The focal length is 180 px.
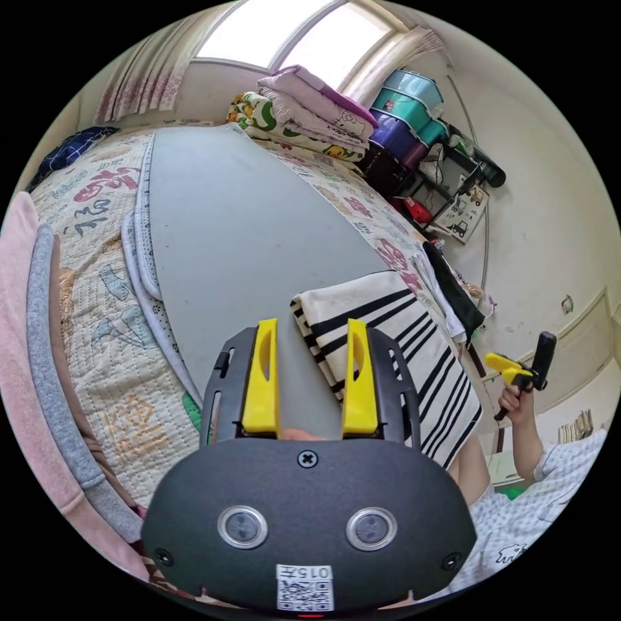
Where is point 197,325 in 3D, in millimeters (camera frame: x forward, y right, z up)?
(163, -116, -10)

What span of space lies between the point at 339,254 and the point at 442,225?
203.2 cm

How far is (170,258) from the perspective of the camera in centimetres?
18.0

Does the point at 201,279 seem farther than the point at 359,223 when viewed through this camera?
No

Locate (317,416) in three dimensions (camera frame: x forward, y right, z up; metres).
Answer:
(0.173, 0.006, -0.105)

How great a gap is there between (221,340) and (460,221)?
240.5 centimetres

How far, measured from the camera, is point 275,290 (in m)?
0.232

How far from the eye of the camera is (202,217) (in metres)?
0.236

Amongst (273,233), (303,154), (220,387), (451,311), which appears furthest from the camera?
(303,154)

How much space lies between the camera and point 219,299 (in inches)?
7.43

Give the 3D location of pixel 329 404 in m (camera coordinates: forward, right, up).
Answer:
(0.187, 0.020, -0.098)

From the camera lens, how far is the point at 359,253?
0.397 meters

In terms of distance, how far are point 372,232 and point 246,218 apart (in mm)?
445

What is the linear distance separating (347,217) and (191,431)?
2.080 ft

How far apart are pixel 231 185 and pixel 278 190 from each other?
0.124 m

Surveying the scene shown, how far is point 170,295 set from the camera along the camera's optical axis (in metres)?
0.161

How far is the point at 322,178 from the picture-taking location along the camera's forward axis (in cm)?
66.1

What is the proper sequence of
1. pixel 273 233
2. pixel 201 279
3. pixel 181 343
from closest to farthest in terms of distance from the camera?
pixel 181 343 < pixel 201 279 < pixel 273 233

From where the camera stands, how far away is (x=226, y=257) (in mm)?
221

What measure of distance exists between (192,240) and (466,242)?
2486 millimetres

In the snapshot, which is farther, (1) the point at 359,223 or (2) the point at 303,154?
(2) the point at 303,154

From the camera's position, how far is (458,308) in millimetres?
529
